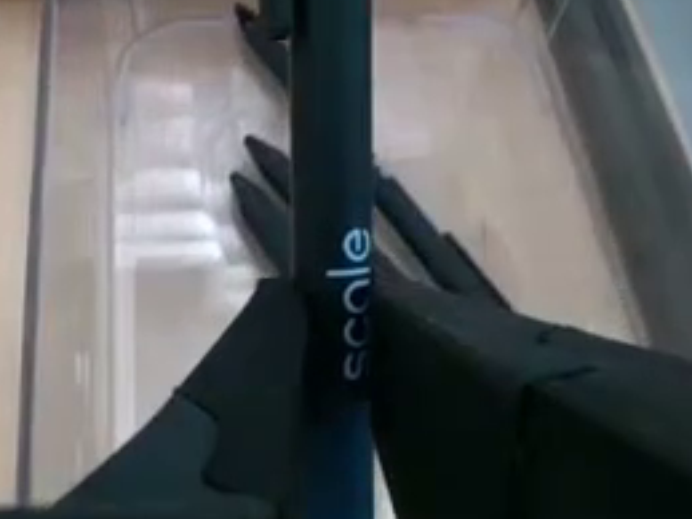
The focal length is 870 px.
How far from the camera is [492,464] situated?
0.07 m

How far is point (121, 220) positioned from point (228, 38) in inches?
3.08

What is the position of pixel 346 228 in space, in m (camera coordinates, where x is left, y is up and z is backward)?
(0.000, 0.004, -0.105)

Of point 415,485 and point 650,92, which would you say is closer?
point 415,485

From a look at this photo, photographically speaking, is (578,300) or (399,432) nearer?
(399,432)

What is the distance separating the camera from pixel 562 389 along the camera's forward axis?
66mm

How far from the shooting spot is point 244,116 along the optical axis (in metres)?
0.28

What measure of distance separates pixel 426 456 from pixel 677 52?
0.25 m

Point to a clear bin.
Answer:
(65, 102)

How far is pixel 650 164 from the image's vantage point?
278 mm

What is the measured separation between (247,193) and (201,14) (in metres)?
0.08

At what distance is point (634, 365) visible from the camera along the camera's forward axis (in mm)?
73

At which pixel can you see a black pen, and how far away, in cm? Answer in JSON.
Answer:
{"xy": [329, 49], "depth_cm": 10.3}

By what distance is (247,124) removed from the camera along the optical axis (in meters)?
0.27

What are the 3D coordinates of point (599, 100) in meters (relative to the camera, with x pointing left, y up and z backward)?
(-0.083, 0.053, -0.292)

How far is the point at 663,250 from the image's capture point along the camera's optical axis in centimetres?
26.7

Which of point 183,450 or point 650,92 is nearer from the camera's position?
point 183,450

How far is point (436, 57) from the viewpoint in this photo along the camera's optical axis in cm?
29.7
